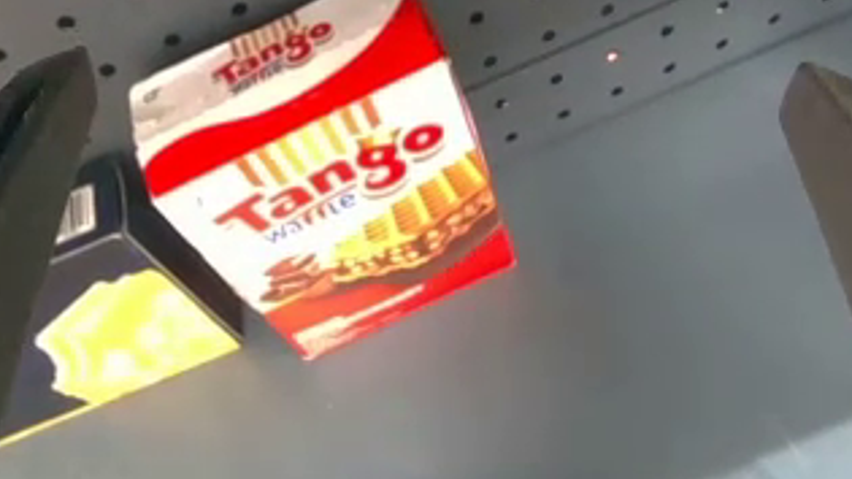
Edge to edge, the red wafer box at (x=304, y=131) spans 9.8 cm.
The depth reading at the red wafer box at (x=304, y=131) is 26.5 cm.
